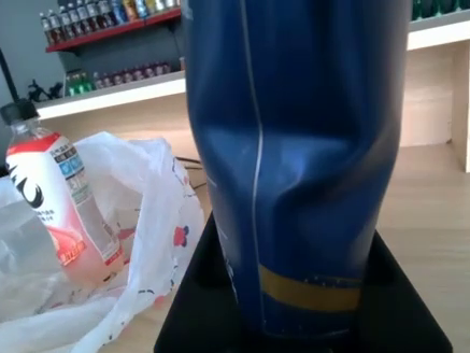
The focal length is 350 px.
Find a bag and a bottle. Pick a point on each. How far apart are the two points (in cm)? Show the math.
Bag: pixel (8, 312), depth ≈ 37.4 cm
Bottle: pixel (44, 161), depth ≈ 33.4 cm
Gap in the image plane ≈ 17.0 cm
Depth gap = 37.4 − 33.4 = 4.0 cm
Distance = √(gap in the image plane² + depth gap²) = √(17.0² + 4.0²) = 17.5 cm
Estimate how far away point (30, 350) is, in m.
0.301
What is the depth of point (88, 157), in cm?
43.9
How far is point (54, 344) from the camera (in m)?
0.311
